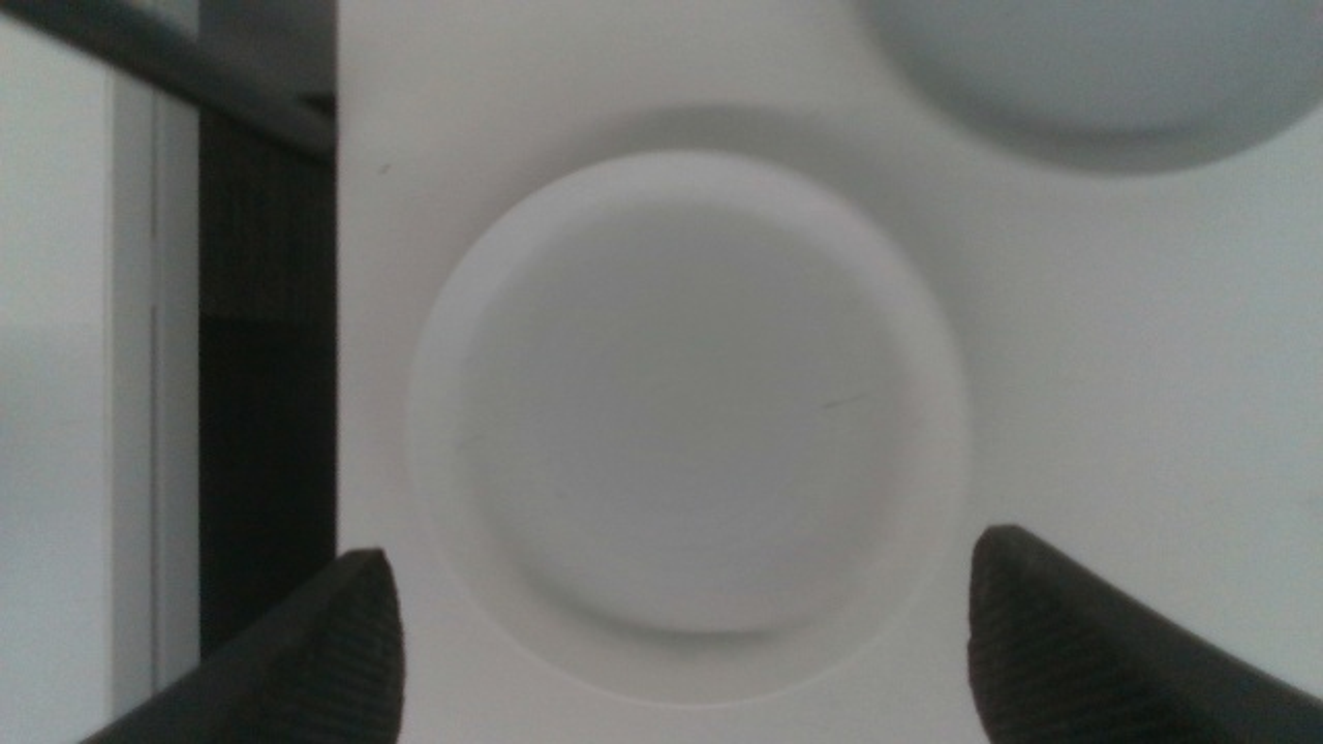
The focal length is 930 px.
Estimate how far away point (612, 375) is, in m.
0.335
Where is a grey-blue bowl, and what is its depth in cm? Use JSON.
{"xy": [1094, 75], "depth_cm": 32.3}
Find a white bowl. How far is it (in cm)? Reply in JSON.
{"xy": [693, 393], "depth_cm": 33.2}
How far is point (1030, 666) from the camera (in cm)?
10.2
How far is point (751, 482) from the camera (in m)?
0.329
